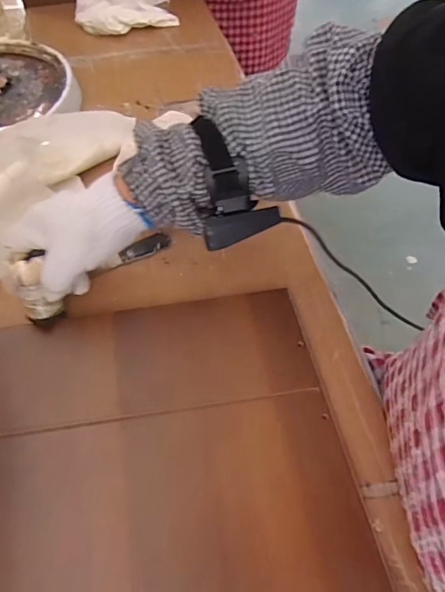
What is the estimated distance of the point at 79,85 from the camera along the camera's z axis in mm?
603

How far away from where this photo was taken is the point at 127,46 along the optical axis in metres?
0.703

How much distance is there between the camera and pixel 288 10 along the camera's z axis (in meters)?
0.914

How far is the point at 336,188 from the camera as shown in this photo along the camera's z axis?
1.260 ft

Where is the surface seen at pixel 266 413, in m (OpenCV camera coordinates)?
(0.032, 0.094, 0.371)

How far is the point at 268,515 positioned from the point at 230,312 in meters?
0.167

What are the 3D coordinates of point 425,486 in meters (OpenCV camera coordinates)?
(0.105, 0.100, 0.260)

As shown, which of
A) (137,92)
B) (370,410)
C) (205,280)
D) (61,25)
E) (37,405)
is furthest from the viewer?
(61,25)

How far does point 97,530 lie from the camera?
1.061 feet

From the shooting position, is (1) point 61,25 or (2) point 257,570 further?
(1) point 61,25

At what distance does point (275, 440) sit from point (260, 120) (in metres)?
0.251

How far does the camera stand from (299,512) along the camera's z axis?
34.1 cm

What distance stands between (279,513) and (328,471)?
50 mm

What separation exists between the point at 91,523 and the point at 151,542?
0.150 feet

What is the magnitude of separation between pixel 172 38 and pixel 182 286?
0.527 metres

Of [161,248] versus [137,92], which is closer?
[161,248]

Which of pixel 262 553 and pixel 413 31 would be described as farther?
pixel 262 553

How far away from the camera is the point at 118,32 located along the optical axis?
715 millimetres

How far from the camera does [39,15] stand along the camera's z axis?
78.6 cm

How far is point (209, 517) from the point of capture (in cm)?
33.4

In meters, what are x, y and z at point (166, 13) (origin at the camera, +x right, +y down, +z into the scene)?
(-0.106, -0.524, 0.753)

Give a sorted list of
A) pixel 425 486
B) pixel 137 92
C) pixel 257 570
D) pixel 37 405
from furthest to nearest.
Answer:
pixel 137 92
pixel 37 405
pixel 257 570
pixel 425 486

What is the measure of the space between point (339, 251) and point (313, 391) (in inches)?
49.59
